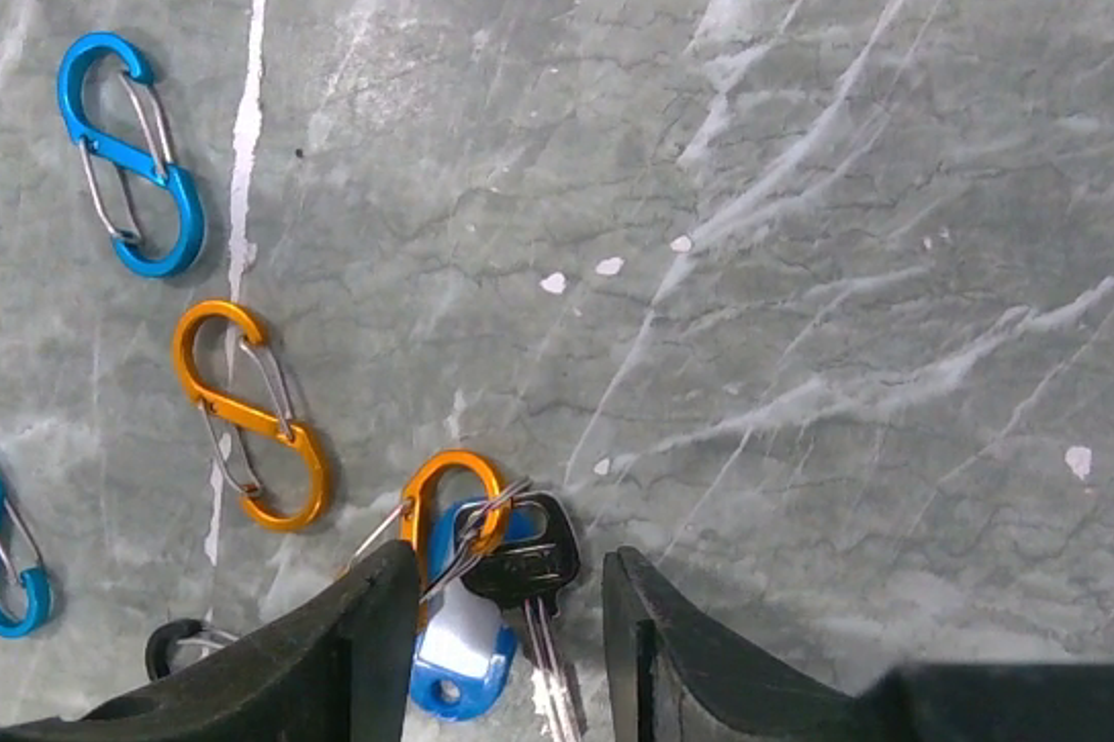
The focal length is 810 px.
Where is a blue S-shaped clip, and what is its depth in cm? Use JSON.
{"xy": [154, 162], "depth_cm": 16.2}
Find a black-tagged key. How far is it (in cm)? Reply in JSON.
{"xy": [532, 569], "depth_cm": 15.5}
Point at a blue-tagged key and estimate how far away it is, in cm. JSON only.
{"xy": [465, 646], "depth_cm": 16.4}
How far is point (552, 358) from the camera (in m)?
0.152
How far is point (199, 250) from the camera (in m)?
0.167
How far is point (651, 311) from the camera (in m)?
0.145
